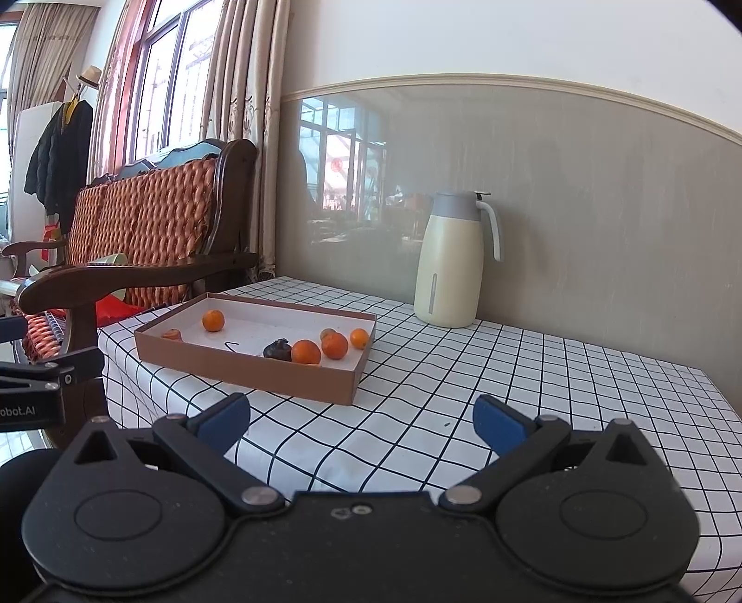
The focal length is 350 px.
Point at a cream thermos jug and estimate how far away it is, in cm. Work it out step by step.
Position in the image: (452, 254)
Endpoints: (447, 327), (472, 191)
Apparent span = sqrt((472 - 447)**2 + (327 - 191)**2) = 138 px
Physical span ~ 27.0 cm
Distance = focal length * physical span / apparent span = 350 * 27.0 / 138 = 68.5 cm
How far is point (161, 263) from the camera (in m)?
0.936
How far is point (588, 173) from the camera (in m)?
0.575
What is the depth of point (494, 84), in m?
0.616
